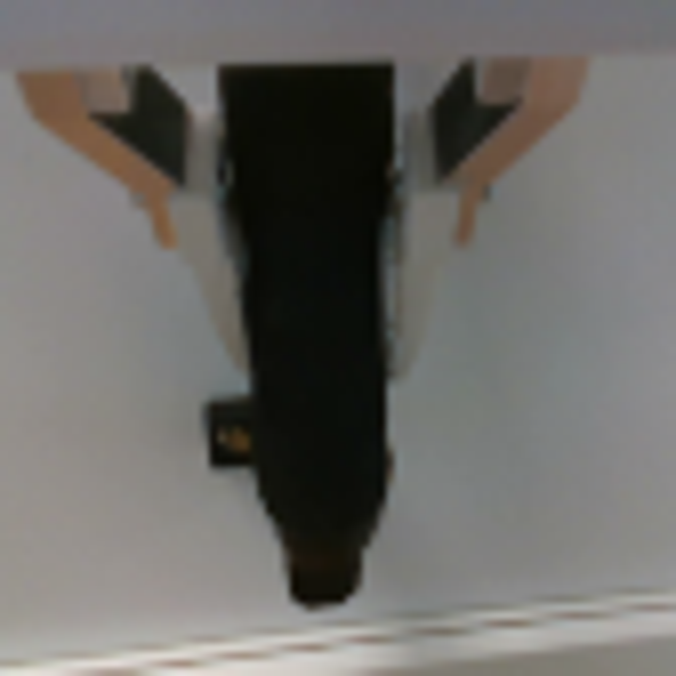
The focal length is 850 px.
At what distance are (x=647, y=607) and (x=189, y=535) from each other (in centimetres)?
25.2

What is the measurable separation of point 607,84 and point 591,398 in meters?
0.15

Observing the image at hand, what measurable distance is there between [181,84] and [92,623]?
295 millimetres

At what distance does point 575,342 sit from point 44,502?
10.86 inches

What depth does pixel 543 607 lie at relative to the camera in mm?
472

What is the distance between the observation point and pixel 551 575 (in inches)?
18.47

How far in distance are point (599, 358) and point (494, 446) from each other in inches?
2.78

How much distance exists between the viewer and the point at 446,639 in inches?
18.68

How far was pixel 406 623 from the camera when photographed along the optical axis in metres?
0.47

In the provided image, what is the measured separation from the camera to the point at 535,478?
1.459ft

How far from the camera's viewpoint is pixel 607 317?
40.4 cm

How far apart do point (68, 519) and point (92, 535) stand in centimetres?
1.5

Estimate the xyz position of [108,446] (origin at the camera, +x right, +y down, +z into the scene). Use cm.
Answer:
(-11.6, 5.3, 41.5)

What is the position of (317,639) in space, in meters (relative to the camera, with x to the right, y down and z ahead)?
(-0.016, 0.167, 0.470)

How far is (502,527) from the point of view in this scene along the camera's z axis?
0.46 metres

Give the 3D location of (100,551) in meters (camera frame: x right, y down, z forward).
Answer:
(-0.128, 0.111, 0.444)

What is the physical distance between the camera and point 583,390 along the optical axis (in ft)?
1.38

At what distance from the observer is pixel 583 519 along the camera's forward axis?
1.486 ft
